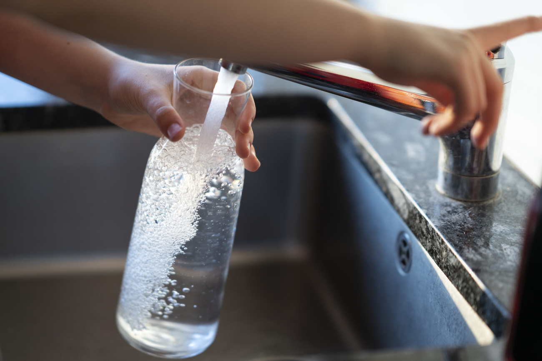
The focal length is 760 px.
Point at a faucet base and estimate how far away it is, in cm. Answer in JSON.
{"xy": [467, 186], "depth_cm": 56.9}
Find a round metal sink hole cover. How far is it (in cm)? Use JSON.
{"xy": [404, 252], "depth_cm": 59.9}
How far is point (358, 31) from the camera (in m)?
0.39
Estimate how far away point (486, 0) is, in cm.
64.6
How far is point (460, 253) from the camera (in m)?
0.52
